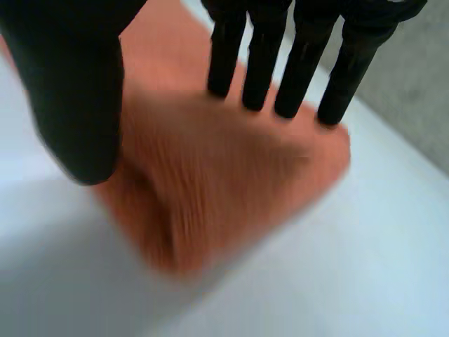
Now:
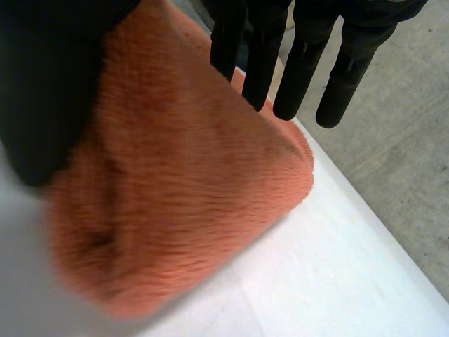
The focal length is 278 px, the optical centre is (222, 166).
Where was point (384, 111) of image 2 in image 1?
out of view
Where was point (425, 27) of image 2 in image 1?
out of view
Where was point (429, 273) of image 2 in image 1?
[396, 128]
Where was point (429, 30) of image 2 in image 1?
out of view
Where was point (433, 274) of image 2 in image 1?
[400, 128]
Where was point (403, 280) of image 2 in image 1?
[358, 131]
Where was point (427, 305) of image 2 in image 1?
[381, 147]
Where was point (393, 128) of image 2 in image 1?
out of view
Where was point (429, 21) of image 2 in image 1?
out of view
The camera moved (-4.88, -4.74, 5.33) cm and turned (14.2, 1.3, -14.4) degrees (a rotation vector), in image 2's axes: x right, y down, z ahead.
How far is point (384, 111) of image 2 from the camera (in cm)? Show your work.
Same point in image 1: out of view, so can't triangulate
Estimated depth ≈ 60.0 cm
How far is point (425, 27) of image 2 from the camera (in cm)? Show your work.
Same point in image 1: out of view, so can't triangulate
Estimated depth ≈ 57.3 cm
